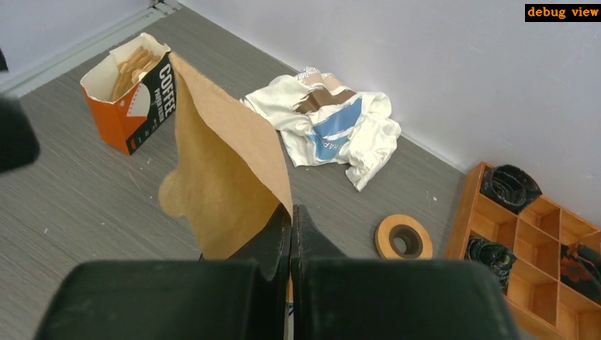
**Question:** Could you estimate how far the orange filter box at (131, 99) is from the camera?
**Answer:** I'd say 43 centimeters.

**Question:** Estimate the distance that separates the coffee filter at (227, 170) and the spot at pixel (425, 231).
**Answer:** Around 48 centimeters.

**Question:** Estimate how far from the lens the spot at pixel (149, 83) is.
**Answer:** It's roughly 45 centimeters from the lens.

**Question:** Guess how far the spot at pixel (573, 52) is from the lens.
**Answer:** Looks like 45 centimeters.

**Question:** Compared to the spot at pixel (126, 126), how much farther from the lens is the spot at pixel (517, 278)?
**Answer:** The spot at pixel (517, 278) is 10 centimeters farther back.

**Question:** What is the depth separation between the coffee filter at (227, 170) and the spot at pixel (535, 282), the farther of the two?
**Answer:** About 40 centimeters further away.

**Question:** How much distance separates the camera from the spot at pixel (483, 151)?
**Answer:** I'd estimate 63 centimeters.

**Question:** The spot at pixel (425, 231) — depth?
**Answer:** That's 53 centimeters.

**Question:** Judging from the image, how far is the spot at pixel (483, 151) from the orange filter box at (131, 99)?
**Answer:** Roughly 65 centimeters.

